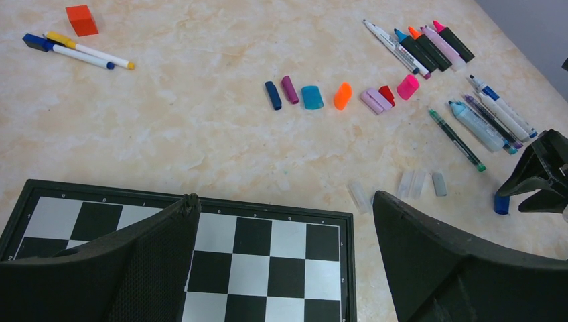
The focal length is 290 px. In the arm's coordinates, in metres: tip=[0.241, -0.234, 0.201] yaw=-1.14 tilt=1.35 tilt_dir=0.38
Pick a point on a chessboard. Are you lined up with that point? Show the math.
Chessboard: pixel (272, 267)
Spot straight below the gripper: (258, 249)
Gap right in the picture ≈ 0.014 m
Gap up in the picture ≈ -0.017 m
Picture right, in the arm's axes = (cos(yaw), sin(yaw)) = (cos(-1.14), sin(-1.14)) = (0.418, -0.909)
Picture up, in the arm's axes = (-sin(yaw), cos(yaw)) = (0.909, 0.418)
Move = gap right · picture right + gap up · picture up = 0.014 · (0.418, -0.909) + (-0.017) · (0.909, 0.418) = (-0.010, -0.020) m
New position = tip + move = (0.241, -0.234) + (-0.010, -0.020) = (0.231, -0.254) m
Length of the move = √((-0.010)² + (-0.020)²) = 0.022 m
Lined up (within 0.02 m)? 0.022 ≥ 0.02, so no
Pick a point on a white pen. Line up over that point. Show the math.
White pen: pixel (389, 43)
Spot straight below the gripper: (258, 249)
Gap right in the picture ≈ 0.205 m
Gap up in the picture ≈ 0.344 m
Picture right, in the arm's axes = (cos(yaw), sin(yaw)) = (cos(-1.14), sin(-1.14)) = (0.418, -0.909)
Picture up, in the arm's axes = (-sin(yaw), cos(yaw)) = (0.909, 0.418)
Move = gap right · picture right + gap up · picture up = 0.205 · (0.418, -0.909) + 0.344 · (0.909, 0.418) = (0.398, -0.043) m
New position = tip + move = (0.241, -0.234) + (0.398, -0.043) = (0.639, -0.277) m
Length of the move = √(0.398² + (-0.043)²) = 0.400 m
Lined up before moving (within 0.02 m)? 0.400 ≥ 0.02, so no
